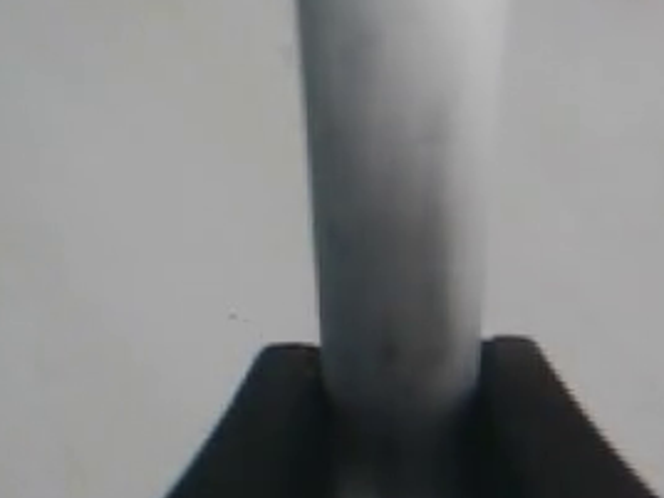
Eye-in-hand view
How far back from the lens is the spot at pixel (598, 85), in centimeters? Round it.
32
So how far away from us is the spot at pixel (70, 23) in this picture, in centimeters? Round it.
36
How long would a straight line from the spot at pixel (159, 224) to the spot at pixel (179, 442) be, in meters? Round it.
0.06
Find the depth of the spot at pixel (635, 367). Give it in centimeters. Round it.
32
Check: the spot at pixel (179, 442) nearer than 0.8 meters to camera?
Yes
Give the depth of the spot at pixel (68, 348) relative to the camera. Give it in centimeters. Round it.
36
